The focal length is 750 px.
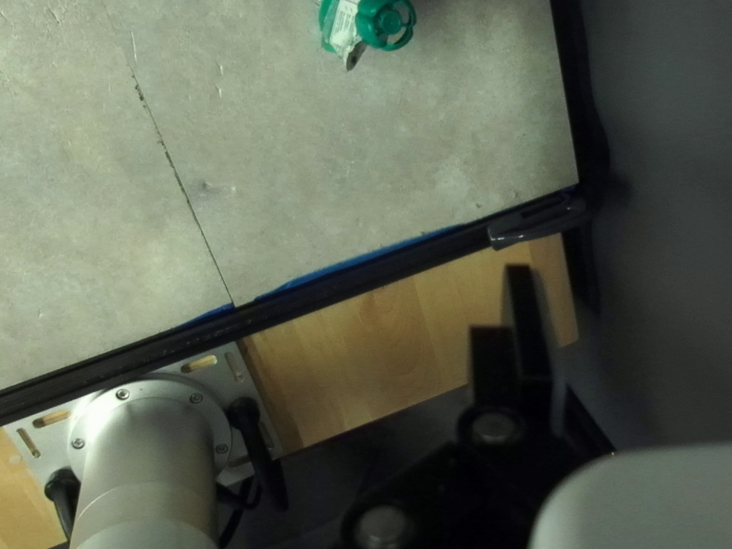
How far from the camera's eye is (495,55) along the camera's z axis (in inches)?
22.20

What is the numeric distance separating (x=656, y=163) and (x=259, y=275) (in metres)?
0.315

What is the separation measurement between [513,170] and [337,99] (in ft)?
0.518

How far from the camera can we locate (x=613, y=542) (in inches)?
2.80

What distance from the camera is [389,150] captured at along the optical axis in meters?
0.579

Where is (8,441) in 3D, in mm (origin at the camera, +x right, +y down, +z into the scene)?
(-281, 132, 619)

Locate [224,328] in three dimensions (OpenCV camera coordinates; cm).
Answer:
(-11.0, 4.2, 60.2)

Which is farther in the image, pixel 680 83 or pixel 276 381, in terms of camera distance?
pixel 276 381

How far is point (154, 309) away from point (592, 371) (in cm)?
44.2

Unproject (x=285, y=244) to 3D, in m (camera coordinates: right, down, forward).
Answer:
(-0.062, -0.024, 0.595)

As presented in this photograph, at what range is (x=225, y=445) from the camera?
61.7cm

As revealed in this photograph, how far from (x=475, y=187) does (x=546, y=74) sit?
4.13 inches

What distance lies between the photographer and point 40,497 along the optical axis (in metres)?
0.647

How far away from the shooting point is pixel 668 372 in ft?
2.013

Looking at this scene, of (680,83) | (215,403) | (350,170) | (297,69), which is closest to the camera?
(680,83)

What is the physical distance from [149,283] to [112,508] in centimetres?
16.8

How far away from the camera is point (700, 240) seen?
1.666 ft

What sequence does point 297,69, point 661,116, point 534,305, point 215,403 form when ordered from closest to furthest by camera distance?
1. point 534,305
2. point 661,116
3. point 297,69
4. point 215,403

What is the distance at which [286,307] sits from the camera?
23.75 inches

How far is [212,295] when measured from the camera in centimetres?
60.1

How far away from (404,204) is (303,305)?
0.114 m

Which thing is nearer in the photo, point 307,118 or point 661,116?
point 661,116

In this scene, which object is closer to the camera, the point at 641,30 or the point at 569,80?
the point at 641,30
